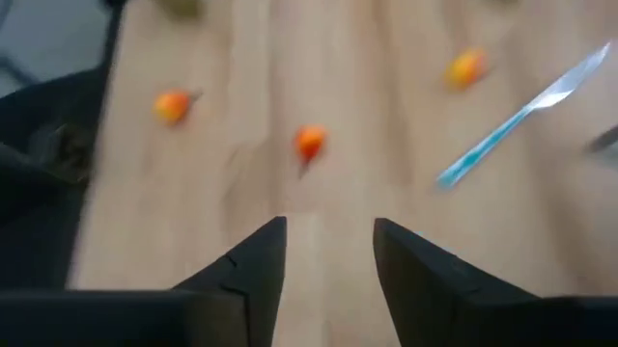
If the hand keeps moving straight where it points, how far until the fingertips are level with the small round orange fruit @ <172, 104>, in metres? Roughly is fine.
Close to 0.24 m.
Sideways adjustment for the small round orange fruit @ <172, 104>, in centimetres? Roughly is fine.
Looks like 15 cm left.
